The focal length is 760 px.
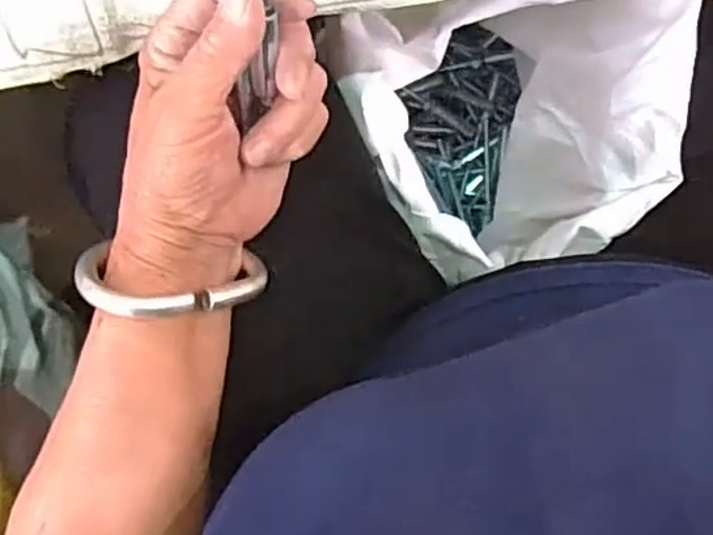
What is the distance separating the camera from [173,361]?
340 millimetres

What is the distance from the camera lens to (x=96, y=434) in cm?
32.3

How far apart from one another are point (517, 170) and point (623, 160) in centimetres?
11.2

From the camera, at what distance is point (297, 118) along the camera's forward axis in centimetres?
33.0

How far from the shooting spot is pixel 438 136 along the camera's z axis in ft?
2.518

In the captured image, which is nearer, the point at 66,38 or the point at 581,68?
the point at 66,38

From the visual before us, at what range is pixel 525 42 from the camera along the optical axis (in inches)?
21.92

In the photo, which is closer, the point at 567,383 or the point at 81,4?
the point at 567,383

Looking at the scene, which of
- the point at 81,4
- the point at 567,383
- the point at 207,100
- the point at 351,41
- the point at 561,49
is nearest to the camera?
the point at 567,383

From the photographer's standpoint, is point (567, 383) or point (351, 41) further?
point (351, 41)

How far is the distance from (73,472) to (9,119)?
0.435 m

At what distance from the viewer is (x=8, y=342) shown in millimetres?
559

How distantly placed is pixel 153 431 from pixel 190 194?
3.92 inches

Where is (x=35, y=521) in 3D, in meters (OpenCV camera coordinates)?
(-0.122, 0.096, 0.319)

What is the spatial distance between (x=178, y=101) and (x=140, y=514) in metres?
0.167

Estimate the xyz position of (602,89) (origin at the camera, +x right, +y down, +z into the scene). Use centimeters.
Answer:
(17.2, -12.5, 50.6)

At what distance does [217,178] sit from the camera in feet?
1.075

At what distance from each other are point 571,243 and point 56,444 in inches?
13.56

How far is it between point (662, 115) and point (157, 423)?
364 millimetres

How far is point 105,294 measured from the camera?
0.331 m

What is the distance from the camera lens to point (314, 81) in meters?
0.334

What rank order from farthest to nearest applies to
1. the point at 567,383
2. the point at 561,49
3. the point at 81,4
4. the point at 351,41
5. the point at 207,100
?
1. the point at 561,49
2. the point at 351,41
3. the point at 81,4
4. the point at 207,100
5. the point at 567,383

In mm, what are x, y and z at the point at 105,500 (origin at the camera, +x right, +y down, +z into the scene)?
(-97, 89, 319)
